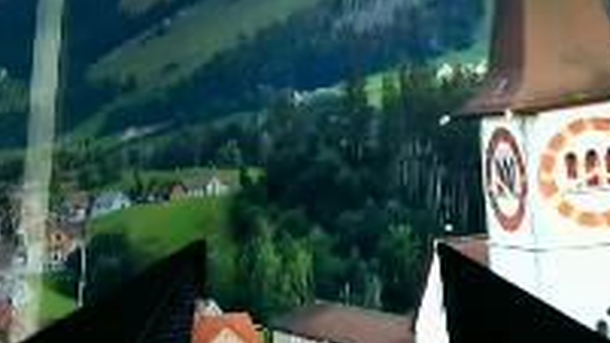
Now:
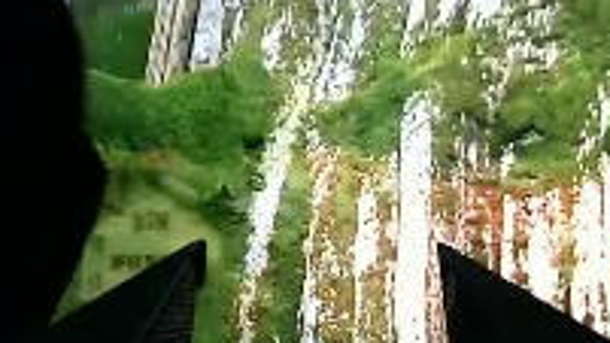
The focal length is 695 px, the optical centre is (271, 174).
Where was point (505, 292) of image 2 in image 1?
on the gripper
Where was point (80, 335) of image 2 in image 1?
on the gripper
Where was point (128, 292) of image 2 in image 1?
on the gripper
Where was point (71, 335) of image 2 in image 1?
on the gripper
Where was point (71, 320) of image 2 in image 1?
on the gripper
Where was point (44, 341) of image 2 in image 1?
on the gripper
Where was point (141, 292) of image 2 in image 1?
on the gripper
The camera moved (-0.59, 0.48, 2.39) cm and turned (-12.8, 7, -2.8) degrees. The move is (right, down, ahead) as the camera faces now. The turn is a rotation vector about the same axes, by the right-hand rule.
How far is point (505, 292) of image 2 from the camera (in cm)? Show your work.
Match in image 1: it moves with the camera, so can't triangulate
Depth by eye ≈ 14.6 cm
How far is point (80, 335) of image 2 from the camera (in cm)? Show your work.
Match in image 1: it moves with the camera, so can't triangulate
Depth by eye ≈ 11.9 cm
